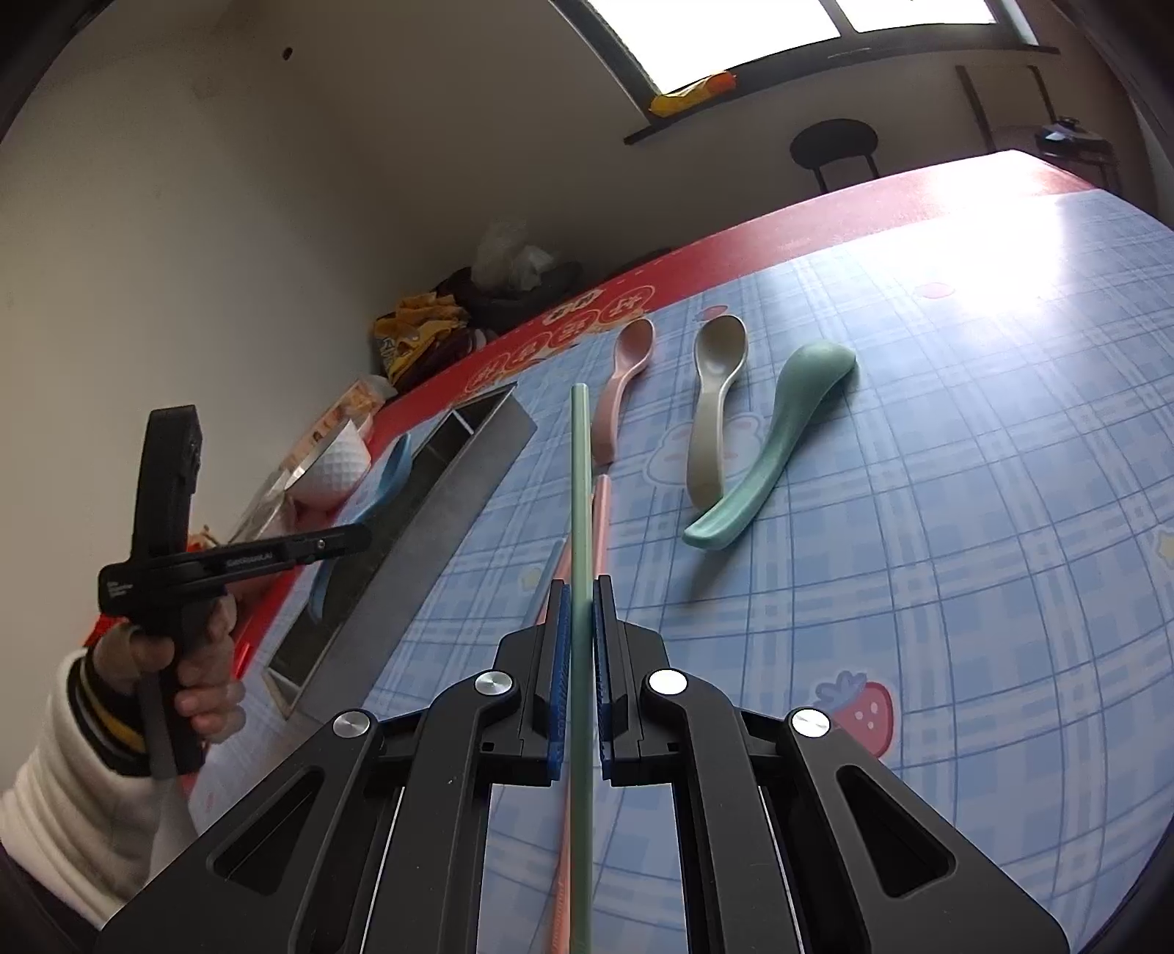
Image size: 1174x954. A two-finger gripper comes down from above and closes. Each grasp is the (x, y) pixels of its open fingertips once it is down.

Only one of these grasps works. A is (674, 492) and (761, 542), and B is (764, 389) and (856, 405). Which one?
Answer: B

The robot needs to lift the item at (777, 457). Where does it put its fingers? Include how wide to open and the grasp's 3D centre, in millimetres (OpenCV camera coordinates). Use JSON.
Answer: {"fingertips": [[756, 398], [862, 404]], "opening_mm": 60, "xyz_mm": [110, -42, 197]}

